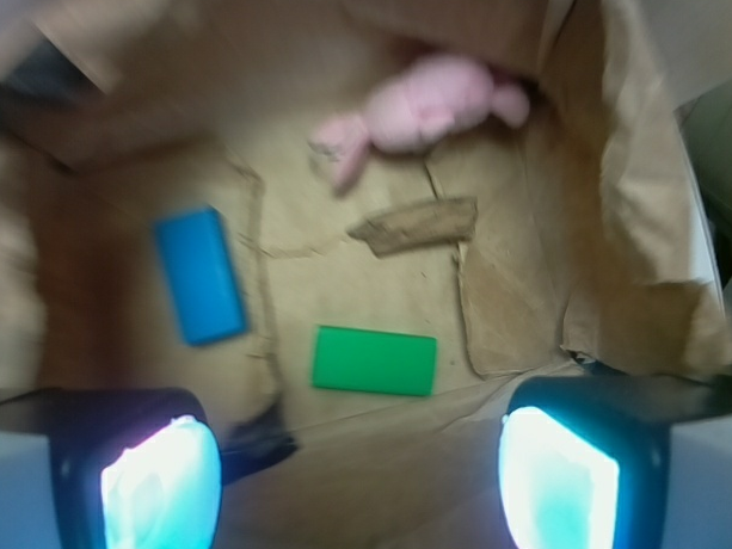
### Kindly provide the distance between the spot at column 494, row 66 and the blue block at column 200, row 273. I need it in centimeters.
16.6 cm

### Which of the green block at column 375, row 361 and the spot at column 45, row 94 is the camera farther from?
The green block at column 375, row 361

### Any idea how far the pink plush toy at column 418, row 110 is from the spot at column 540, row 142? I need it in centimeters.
7.5 cm

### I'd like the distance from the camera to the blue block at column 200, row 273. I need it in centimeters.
18.2 cm

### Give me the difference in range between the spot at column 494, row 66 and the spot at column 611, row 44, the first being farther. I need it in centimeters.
6.1 cm

